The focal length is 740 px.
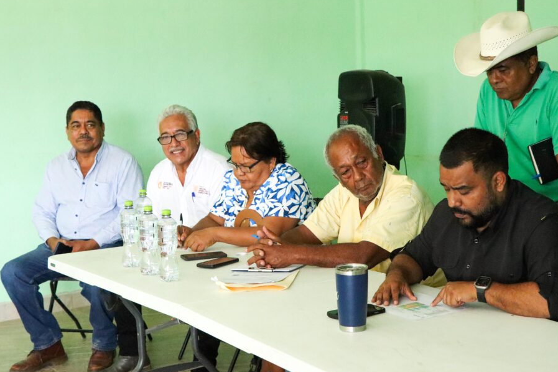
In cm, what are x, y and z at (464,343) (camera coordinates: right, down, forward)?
(47, 40, 189)

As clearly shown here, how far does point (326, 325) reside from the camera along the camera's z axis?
2.10 meters

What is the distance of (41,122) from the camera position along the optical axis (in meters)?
5.19

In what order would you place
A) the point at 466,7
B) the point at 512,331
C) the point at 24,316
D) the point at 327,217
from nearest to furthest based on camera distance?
the point at 512,331
the point at 327,217
the point at 24,316
the point at 466,7

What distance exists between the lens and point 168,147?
14.0 feet

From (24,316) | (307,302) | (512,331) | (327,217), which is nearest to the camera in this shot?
(512,331)

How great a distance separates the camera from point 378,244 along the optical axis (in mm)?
2975

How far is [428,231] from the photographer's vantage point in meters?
2.63

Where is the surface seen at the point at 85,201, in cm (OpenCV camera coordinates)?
(-119, 9, 460)

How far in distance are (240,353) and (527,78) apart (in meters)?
2.15

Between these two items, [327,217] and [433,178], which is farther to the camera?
[433,178]

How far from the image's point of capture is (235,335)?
2.06 meters

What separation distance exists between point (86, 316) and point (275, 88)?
231 cm

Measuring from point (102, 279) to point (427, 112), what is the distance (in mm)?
3388

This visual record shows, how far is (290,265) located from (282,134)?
327 cm

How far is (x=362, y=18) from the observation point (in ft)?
20.7

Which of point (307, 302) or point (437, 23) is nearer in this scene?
point (307, 302)

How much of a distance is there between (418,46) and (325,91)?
942mm

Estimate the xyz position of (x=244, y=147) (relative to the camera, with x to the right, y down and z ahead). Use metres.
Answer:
(-0.17, -0.19, 3.69)

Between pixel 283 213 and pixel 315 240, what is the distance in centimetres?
27

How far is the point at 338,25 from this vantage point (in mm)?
6278

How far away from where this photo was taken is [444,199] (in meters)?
2.63

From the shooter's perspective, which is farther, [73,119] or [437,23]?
[437,23]
